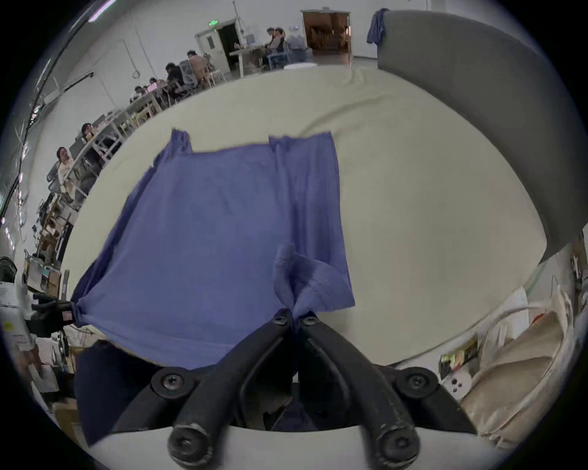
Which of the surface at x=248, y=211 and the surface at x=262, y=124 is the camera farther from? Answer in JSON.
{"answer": "surface at x=262, y=124"}

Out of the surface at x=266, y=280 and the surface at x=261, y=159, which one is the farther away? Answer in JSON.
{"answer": "surface at x=261, y=159"}

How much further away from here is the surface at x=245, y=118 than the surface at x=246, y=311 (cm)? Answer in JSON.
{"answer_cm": 21.2}

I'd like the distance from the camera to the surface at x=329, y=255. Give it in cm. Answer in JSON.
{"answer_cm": 20.9}

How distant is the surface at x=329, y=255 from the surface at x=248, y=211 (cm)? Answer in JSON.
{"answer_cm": 13.1}

